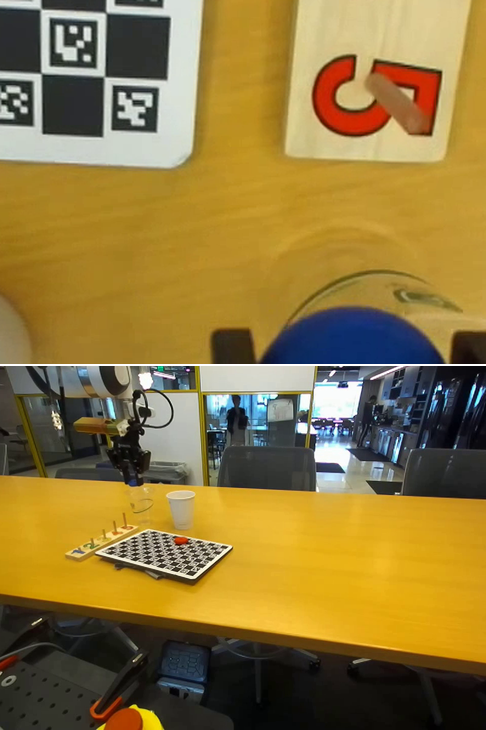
Query: Give the depth of the point at <14, 313> relative to the camera. Answer in a sentence.
Result: In camera coordinates, the point at <14, 313> has a depth of 31.1 cm.
Query: From the camera, how far is the point at <82, 158>? Answer in a sentence.
Result: By my estimate, the point at <82, 158> is 29.6 cm from the camera.
Query: How far away does the point at <62, 164> sit from the point where this was shot? Answer in a sentence.
Result: The point at <62, 164> has a depth from the camera of 30.2 cm.
Query: Measure the straight-line distance from the point at <144, 80> to the point at <82, 158>. Answer in a sentence.
Result: The real-world distance between the point at <144, 80> and the point at <82, 158> is approximately 3.3 cm.
